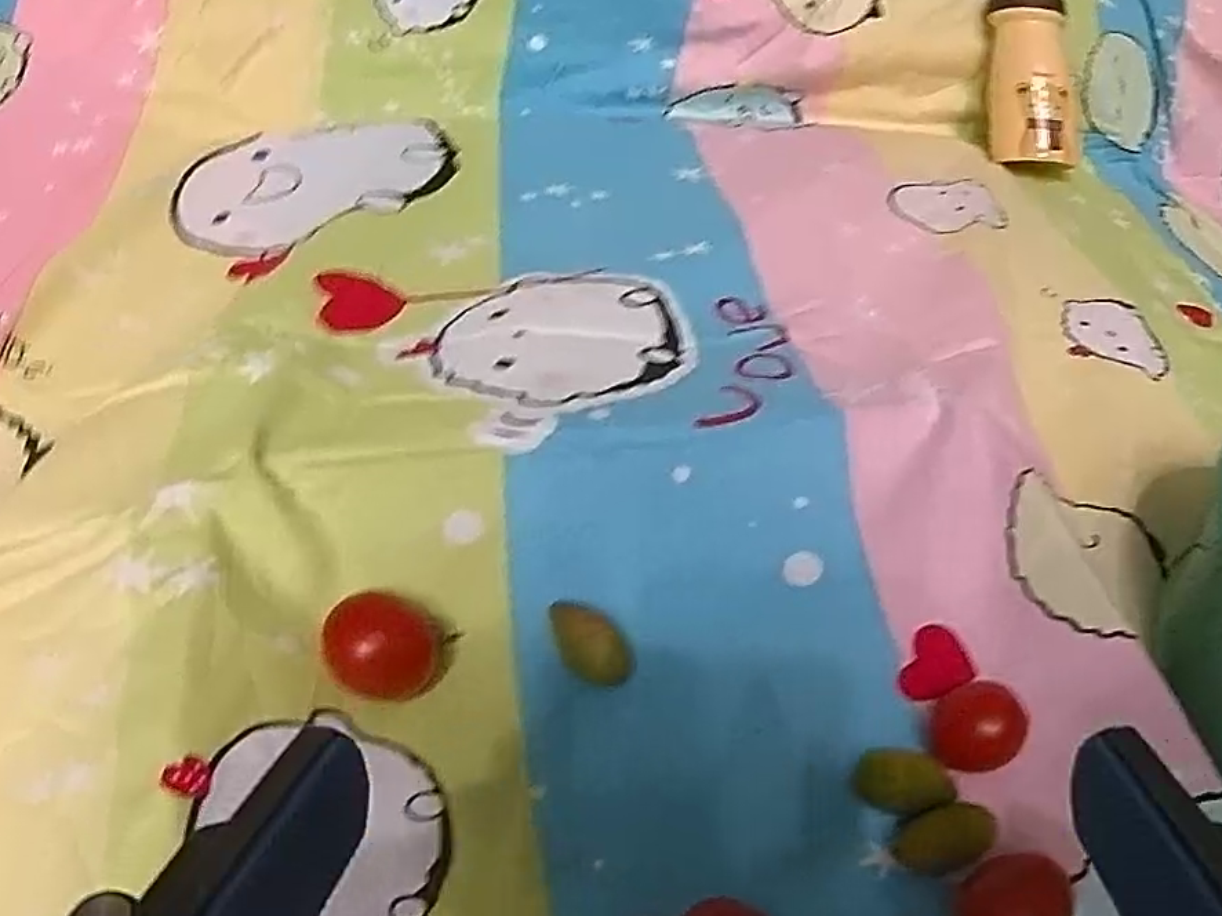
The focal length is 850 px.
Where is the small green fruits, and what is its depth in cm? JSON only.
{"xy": [593, 642], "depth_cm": 24.1}
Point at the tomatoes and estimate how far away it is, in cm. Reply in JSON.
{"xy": [381, 646], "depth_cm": 21.4}
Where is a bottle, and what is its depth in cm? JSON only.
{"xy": [1029, 80], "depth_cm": 53.6}
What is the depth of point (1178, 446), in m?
0.371
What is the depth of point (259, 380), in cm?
26.5
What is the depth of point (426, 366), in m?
0.301
